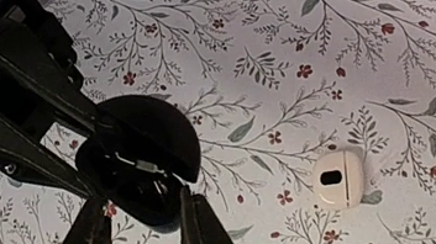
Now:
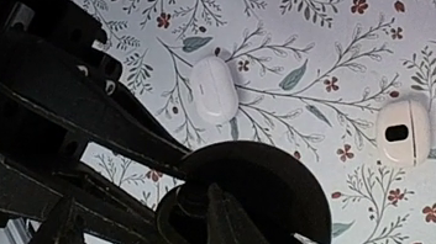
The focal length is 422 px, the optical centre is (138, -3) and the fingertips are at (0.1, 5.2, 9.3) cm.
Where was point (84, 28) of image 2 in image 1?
[60, 39]
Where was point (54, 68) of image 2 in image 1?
[33, 46]
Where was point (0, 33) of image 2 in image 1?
out of view
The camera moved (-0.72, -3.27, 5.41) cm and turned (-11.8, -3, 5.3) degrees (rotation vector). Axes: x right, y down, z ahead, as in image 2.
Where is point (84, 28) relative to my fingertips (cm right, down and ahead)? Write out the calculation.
In image 1: (60, 39)
Lens distortion: small
With the camera's turn undone = (60, 39) rotated by (11.8, 3, -5.3) degrees = (83, -42)
Disparity in y = -42 - 28 = -70 px
Pixels from centre = -42 - (-3) = -39 px
Depth = (focal length * move down - pixels from centre * move ahead) / disparity = (422 * (-3.27) - (-39) * 5.41) / (-70) = (-1379.94 - (-210.99)) / (-70) = -1168.95 / (-70) = 16.7 cm
Right of the camera = (x - centre x) * depth / focal length = (84 - 138) * 16.7 / 422 = -2.1 cm
Down from the camera = (y - centre y) * depth / focal length = (28 - (-3)) * 16.7 / 422 = 1.2 cm
Offset = (right, down, depth) - fingertips = (-2.1, 1.2, 16.7) - (0.1, 5.2, 9.3) = (-2.2, -4.0, 7.4) cm
Between the fingers? no
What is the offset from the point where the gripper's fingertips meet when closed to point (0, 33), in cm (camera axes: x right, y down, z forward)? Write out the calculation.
In image 1: out of view, so can't triangulate
Estimated depth ≈ 14.5 cm
Right of the camera ≈ -4.9 cm
Down from the camera ≈ 1.3 cm
Offset = (right, down, depth) - fingertips = (-4.9, 1.3, 14.5) - (0.1, 5.2, 9.3) = (-5.0, -3.9, 5.2) cm
Between the fingers? no
